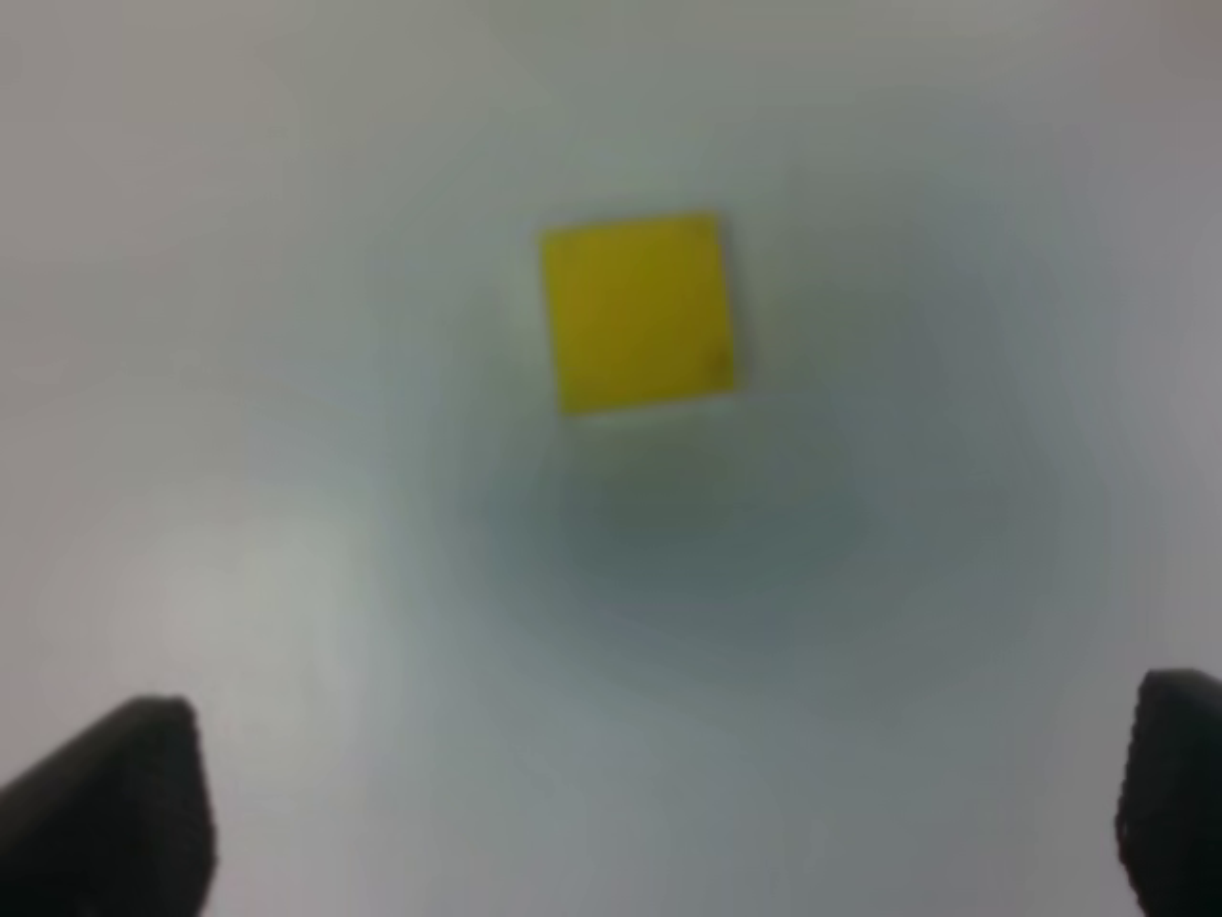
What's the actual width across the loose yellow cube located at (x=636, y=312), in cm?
4.2 centimetres.
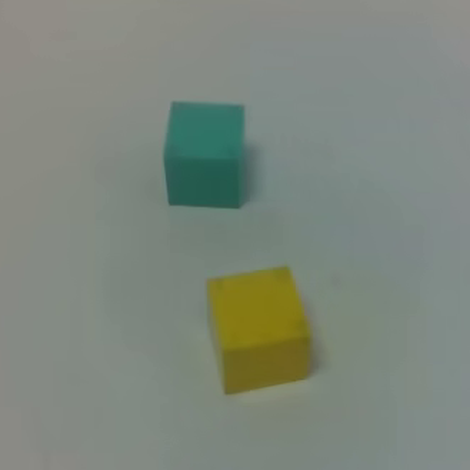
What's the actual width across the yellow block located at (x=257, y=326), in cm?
4.4 centimetres.
